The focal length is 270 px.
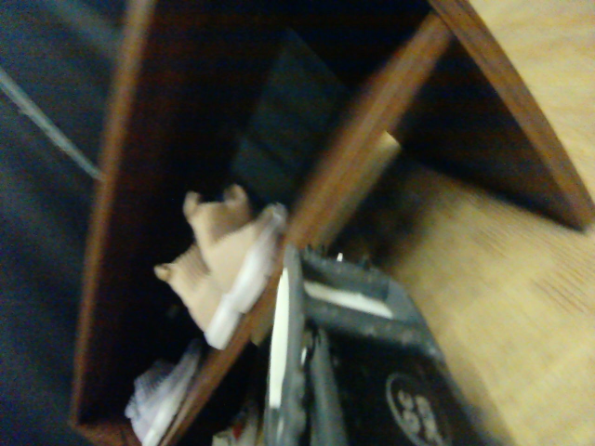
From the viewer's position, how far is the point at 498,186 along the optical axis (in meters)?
0.180

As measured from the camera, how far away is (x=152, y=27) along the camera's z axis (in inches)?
5.61

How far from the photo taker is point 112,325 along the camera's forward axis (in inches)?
10.87

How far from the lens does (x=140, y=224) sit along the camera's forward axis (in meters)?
0.230

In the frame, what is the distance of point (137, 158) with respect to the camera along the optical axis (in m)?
0.184

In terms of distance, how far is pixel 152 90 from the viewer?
167mm

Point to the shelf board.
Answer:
(363,140)

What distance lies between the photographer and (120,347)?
323 mm

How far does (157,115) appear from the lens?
7.20 inches
